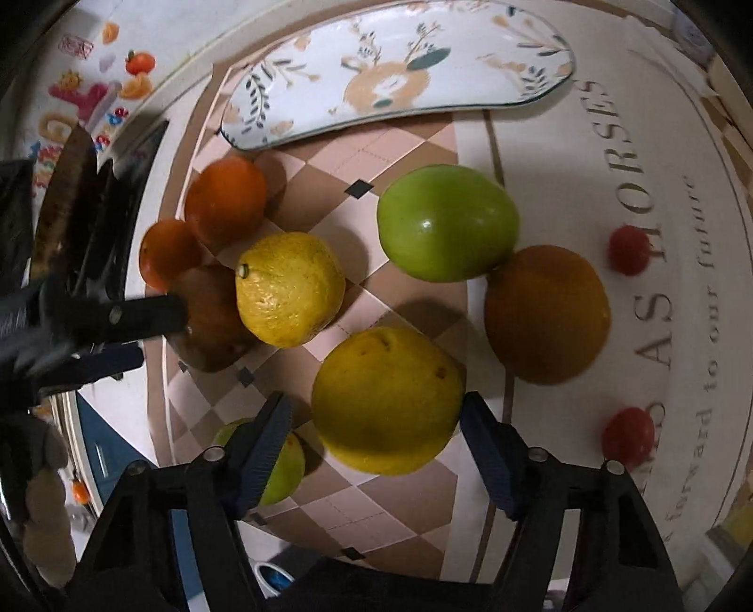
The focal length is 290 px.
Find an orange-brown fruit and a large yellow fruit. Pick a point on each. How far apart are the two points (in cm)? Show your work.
Orange-brown fruit: at (547, 317), depth ≈ 8.2 cm
Large yellow fruit: at (388, 394), depth ≈ 9.7 cm
Offset in the image plane ≈ 5.8 cm
Depth offset = 9.7 - 8.2 = 1.5 cm
Total distance = sqrt(offset in the image plane^2 + depth offset^2) = sqrt(5.8^2 + 1.5^2) = 6.0 cm
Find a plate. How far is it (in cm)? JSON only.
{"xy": [320, 94], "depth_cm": 17.5}
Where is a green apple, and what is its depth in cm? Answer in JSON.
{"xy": [448, 224], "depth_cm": 9.7}
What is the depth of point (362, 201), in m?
0.163
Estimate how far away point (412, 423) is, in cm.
9.5
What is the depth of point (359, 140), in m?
0.167
